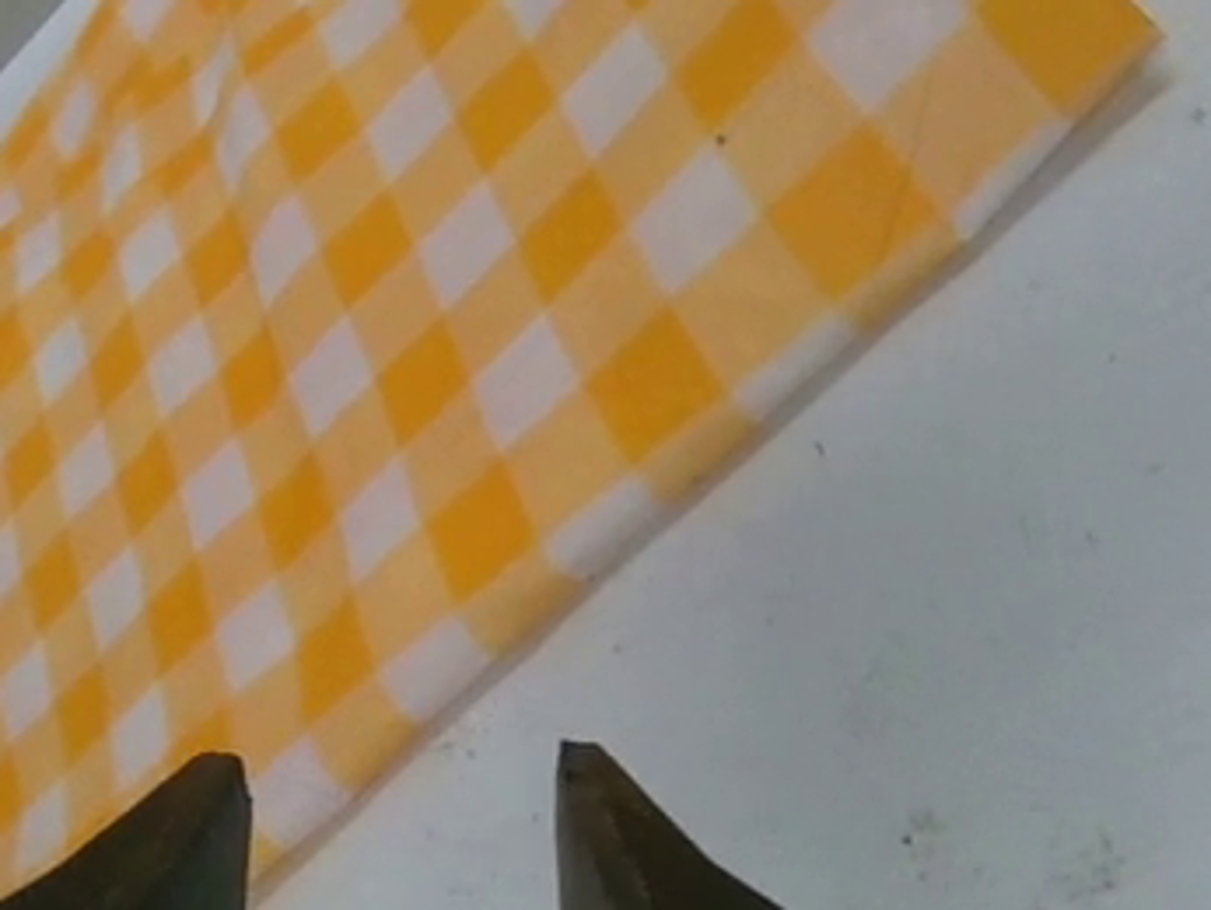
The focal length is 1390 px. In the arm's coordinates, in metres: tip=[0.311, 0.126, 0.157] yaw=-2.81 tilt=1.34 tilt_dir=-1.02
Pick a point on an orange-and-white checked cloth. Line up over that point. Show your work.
Orange-and-white checked cloth: at (523, 99)
Where the gripper would land: (939, 908)
Gap right in the image ≈ -0.068 m
Gap up in the image ≈ 0.202 m
Image right, in the arm's axes = (cos(yaw), sin(yaw)) = (cos(-2.81), sin(-2.81)) = (-0.946, -0.326)
Image up, in the arm's axes = (-sin(yaw), cos(yaw)) = (0.326, -0.946)
Move = gap right × image right + gap up × image up = -0.068 × (-0.946, -0.326) + 0.202 × (0.326, -0.946) = (0.130, -0.169) m
Goal = tip + move = (0.311, 0.126) + (0.130, -0.169) = (0.441, -0.043) m
Length of the move = √(0.130² + (-0.169)²) = 0.213 m
Lined up already (within 0.02 m)? 0.213 ≥ 0.02, so no
